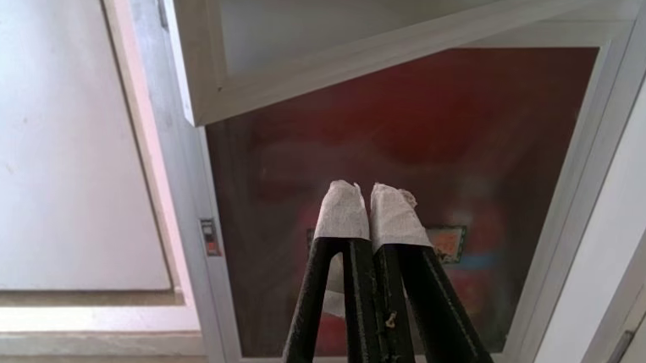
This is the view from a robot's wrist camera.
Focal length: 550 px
> what depth is pixel (241, 216) at
A. 17 inches B. 25 inches C. 36 inches
C
> How much distance lies between pixel (155, 301) and pixel (57, 81), point to point?
A. 5 inches B. 22 inches C. 10 inches
B
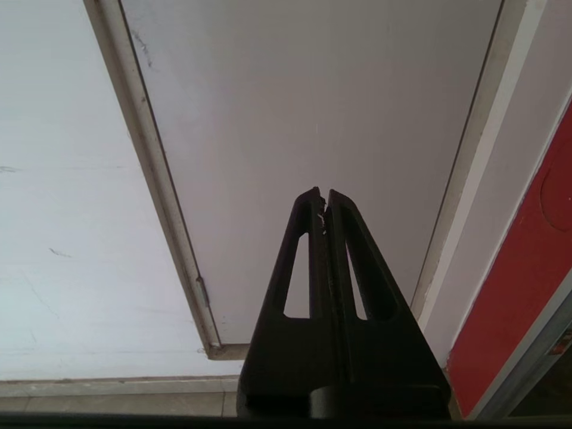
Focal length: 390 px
> what depth is pixel (65, 217) at
A. 51 inches B. 28 inches
B
> How much distance lies between pixel (378, 99) and pixel (520, 70), point to point?
A. 2 inches B. 8 inches C. 4 inches
B
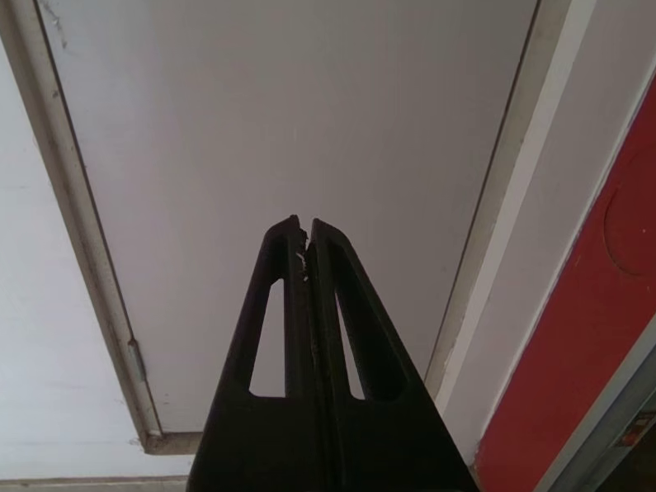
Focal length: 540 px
> what depth is pixel (436, 357) at
A. 64 inches B. 38 inches C. 109 inches D. 184 inches
B
> How much distance lies between pixel (210, 87) and pixel (436, 357), point to point?
A. 24 inches B. 12 inches
A
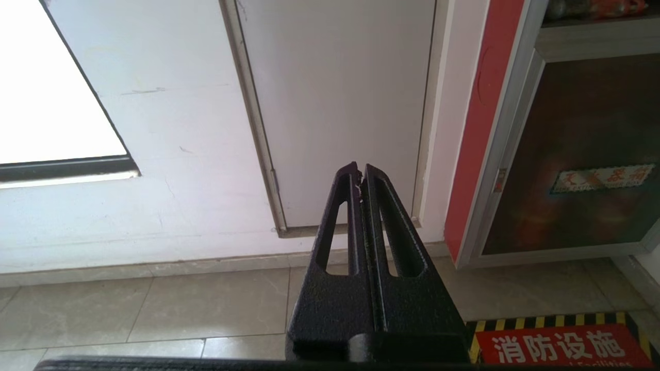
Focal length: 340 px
> what depth is pixel (613, 260) at
A. 28 inches B. 53 inches C. 8 inches D. 15 inches
B
> How much distance lies between pixel (348, 22) and pixel (449, 195), point to point?
A. 27 inches B. 42 inches
A
